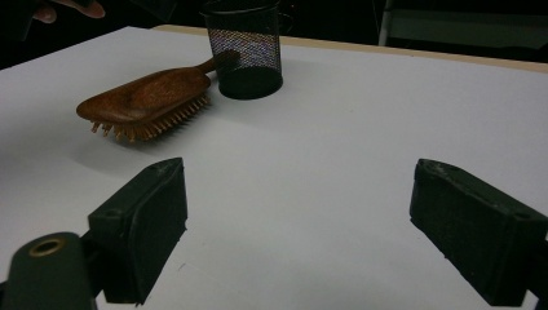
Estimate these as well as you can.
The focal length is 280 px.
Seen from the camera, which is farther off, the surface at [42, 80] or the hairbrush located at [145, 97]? the surface at [42, 80]
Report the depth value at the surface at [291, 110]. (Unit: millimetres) 310 millimetres
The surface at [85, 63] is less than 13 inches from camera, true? nope
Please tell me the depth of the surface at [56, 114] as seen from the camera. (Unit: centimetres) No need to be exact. 34 centimetres
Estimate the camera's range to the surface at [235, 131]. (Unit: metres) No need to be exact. 0.29 metres
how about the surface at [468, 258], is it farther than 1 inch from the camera yep
